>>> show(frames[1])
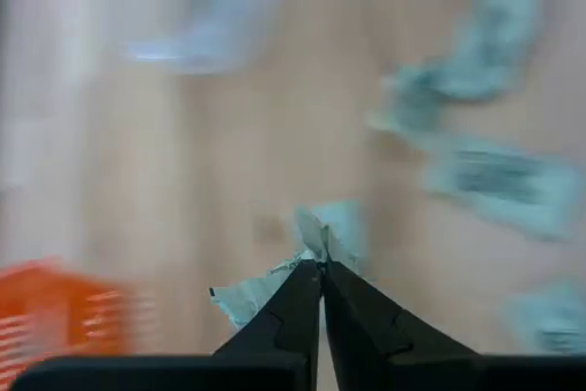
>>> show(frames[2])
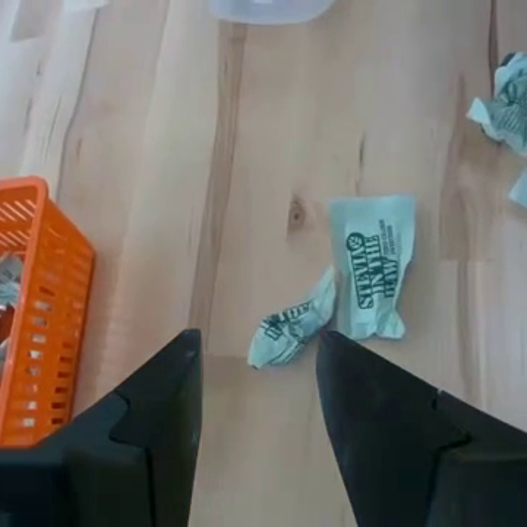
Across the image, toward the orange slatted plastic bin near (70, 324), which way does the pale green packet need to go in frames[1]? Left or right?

left

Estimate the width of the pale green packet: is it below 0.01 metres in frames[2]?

No

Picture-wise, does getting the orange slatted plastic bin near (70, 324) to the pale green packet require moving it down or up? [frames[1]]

up

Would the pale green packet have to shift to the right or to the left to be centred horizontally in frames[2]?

left

